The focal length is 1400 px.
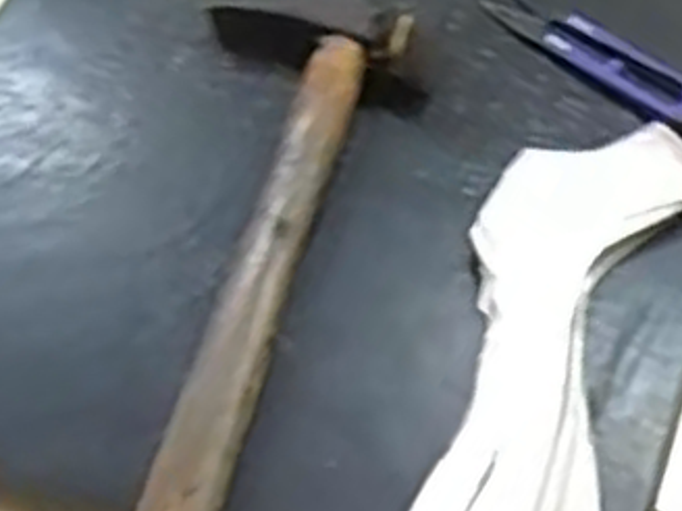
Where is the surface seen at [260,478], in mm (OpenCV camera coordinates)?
(-26, 74, 473)

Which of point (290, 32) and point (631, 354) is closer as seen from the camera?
point (631, 354)

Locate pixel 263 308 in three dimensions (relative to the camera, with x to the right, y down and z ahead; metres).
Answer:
(-0.026, 0.018, 0.484)

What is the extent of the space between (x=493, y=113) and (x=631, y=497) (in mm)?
154

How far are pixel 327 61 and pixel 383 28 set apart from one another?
2.4 cm

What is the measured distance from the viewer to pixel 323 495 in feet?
1.55

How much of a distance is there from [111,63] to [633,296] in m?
0.22

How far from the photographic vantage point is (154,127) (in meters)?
0.54

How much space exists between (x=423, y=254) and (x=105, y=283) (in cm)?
11.4

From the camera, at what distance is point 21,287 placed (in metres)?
0.51

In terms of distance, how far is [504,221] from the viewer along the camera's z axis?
49.2 centimetres

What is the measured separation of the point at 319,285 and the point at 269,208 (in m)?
0.03

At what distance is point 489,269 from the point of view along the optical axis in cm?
48.8

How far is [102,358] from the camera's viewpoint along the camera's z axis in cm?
49.8

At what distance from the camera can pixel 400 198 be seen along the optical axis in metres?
0.51

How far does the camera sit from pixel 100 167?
0.53 meters

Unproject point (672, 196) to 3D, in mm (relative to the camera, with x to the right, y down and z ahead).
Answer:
(117, -21, 485)

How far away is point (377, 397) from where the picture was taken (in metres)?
0.49

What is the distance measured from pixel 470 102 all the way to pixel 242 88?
0.292 feet
